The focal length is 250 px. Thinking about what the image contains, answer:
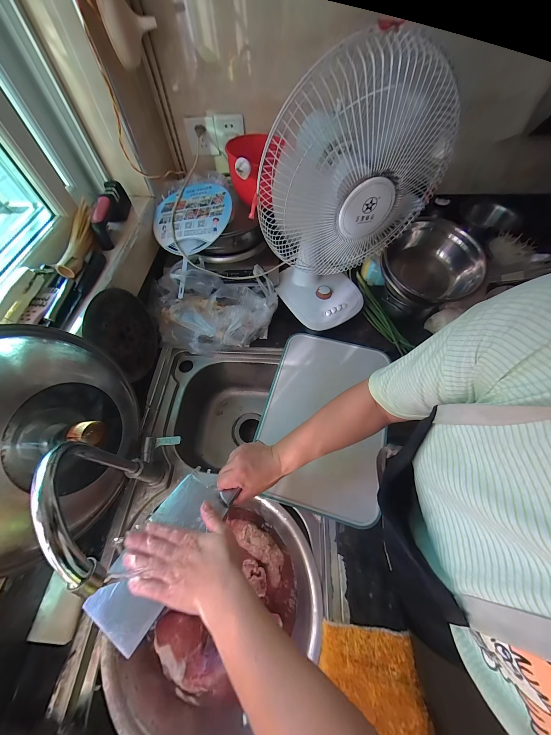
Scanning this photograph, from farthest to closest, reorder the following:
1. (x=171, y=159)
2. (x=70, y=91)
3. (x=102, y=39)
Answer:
(x=171, y=159), (x=70, y=91), (x=102, y=39)

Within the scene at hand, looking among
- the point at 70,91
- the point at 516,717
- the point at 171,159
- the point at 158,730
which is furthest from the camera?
the point at 171,159

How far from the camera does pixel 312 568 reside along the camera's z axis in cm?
45.0

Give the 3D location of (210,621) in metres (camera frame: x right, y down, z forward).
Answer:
(-0.071, 0.274, 0.268)

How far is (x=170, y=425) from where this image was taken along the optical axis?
0.60 m

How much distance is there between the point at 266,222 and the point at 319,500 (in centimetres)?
51.5

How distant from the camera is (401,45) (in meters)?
0.34

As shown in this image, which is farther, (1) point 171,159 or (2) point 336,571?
(1) point 171,159

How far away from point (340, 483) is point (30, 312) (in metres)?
0.66

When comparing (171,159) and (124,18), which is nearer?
(124,18)

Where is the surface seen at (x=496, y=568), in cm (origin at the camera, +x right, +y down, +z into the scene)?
(16.4, 14.9, 18.4)

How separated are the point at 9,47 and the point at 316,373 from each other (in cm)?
89.7

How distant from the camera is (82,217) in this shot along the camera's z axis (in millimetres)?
544

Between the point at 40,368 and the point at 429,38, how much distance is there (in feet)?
2.25

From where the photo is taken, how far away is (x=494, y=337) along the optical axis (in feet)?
0.71

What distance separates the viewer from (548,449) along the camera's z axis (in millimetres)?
176

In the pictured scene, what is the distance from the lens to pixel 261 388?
30.58 inches

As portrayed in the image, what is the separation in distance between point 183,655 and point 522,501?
56.9 cm

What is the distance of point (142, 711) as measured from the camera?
0.38 m

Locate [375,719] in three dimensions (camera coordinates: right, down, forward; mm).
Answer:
(138, 483, 340)

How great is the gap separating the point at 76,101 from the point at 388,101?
656mm

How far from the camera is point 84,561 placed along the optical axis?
0.724 ft

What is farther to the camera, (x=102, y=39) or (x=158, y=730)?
(x=102, y=39)
